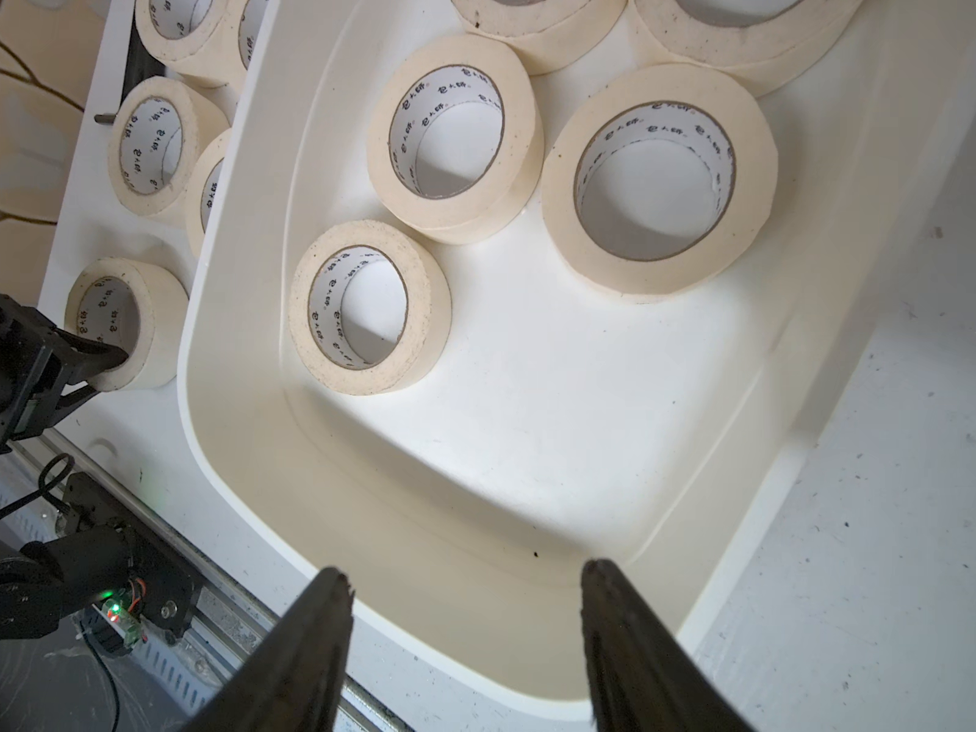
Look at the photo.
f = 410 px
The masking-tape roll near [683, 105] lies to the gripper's right.
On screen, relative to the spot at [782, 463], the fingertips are lower.
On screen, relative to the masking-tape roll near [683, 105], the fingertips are lower.
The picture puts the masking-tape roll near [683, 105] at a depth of 0.22 metres.
